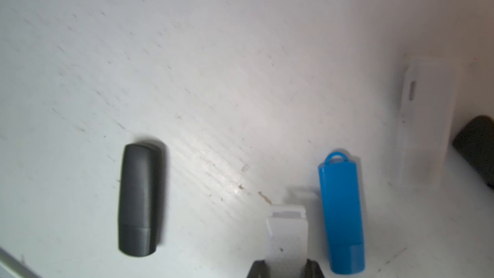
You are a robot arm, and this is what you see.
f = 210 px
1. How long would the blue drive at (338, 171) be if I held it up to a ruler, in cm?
5.5 centimeters
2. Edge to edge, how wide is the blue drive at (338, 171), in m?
0.017 meters
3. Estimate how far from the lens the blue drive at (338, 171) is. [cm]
9.3 centimeters
